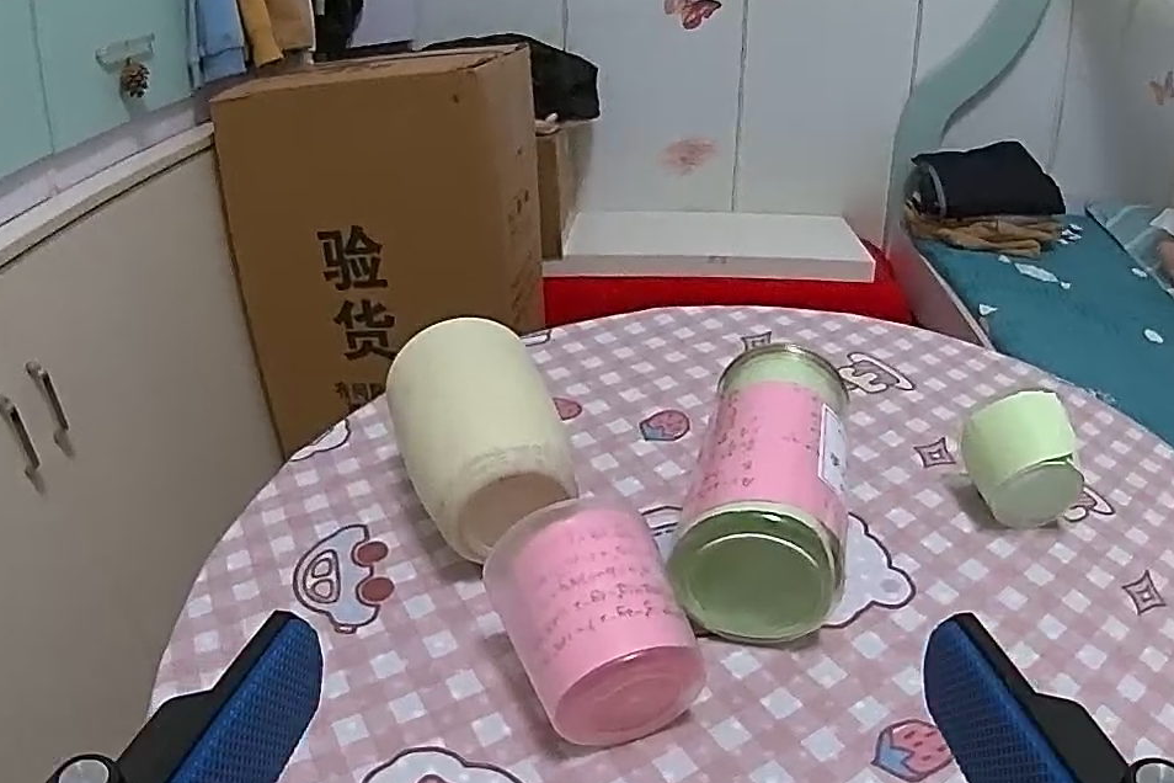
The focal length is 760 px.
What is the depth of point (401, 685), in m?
0.273
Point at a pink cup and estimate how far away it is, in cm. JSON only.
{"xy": [579, 590], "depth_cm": 24.4}
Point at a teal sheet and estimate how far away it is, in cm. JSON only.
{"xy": [1086, 312], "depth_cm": 120.5}
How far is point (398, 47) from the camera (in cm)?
147.1
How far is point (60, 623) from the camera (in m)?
0.687
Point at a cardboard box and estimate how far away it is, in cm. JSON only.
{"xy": [374, 184], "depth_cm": 99.1}
